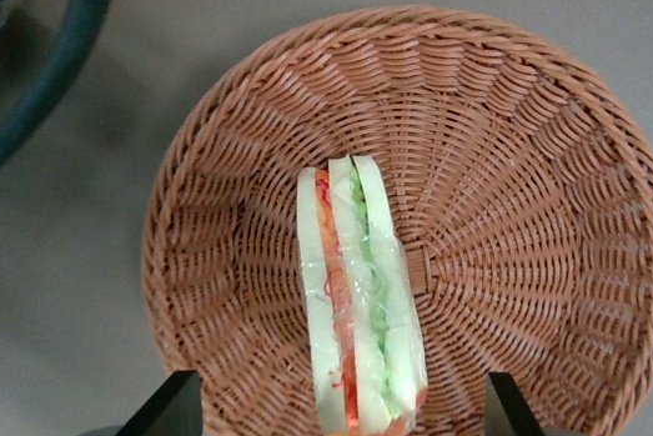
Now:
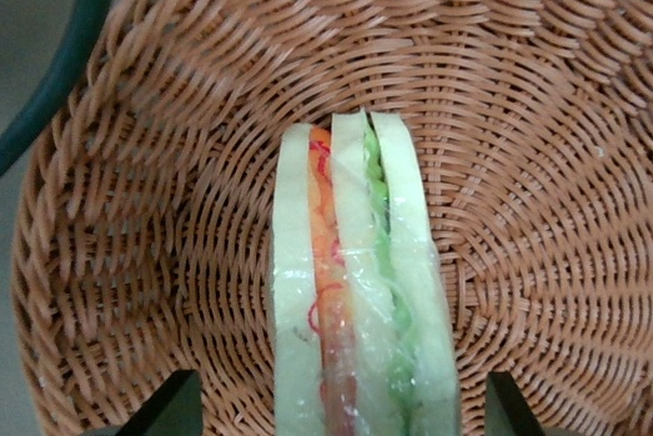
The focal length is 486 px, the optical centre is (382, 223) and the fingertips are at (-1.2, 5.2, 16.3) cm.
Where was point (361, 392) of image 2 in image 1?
[355, 324]
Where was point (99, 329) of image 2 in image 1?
[195, 313]
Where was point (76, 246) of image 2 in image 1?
[178, 262]
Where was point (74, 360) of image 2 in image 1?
[183, 333]
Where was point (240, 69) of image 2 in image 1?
[266, 136]
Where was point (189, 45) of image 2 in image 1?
[234, 129]
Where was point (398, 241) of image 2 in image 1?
[374, 239]
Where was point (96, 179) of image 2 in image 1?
[186, 218]
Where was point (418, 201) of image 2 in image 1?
[385, 213]
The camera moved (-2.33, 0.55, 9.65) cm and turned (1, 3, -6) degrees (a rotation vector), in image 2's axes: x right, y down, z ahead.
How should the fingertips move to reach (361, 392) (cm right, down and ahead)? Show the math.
In image 1: (355, 324)
Lens distortion: small
Without the rotation = (355, 324) rotated by (-1, -3, 6) degrees = (318, 329)
Shift in y = 329 - 392 = -63 px
Pixels from centre = 329 - 223 = 106 px
Depth = (focal length × move down - pixels from centre × move ahead) / shift = (486 × 0.55 - 106 × 9.65) / (-63) = (267.3 - 1022.9) / (-63) = -755.6 / (-63) = 12.0 cm
Right of the camera = (x - centre x) × depth / focal length = (361 - 382) × 12.0 / 486 = -0.5 cm
Down from the camera = (y - centre y) × depth / focal length = (392 - 223) × 12.0 / 486 = 4.2 cm
From the fingertips = (right, down, depth) - fingertips = (-0.5, 4.2, 12.0) - (-1.2, 5.2, 16.3) = (0.7, -1.0, -4.3) cm
Between the fingers? maybe
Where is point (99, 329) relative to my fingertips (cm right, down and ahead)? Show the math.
In image 1: (195, 313)
Lens distortion: small
Without the rotation = (195, 313) rotated by (-1, -3, 6) degrees = (155, 302)
Shift in x = 155 - 99 = 56 px
Pixels from centre = 155 - 382 = -227 px
Depth = (focal length × move right - pixels from centre × move ahead) / shift = (486 × (-2.33) - (-227) × 9.65) / 56 = (-1132.38 - (-2190.55)) / 56 = 1058.17 / 56 = 18.9 cm
Right of the camera = (x - centre x) × depth / focal length = (99 - 382) × 18.9 / 486 = -11.0 cm
Down from the camera = (y - centre y) × depth / focal length = (329 - 223) × 18.9 / 486 = 4.1 cm
From the fingertips = (right, down, depth) - fingertips = (-11.0, 4.1, 18.9) - (-1.2, 5.2, 16.3) = (-9.8, -1.1, 2.6) cm
Between the fingers? no
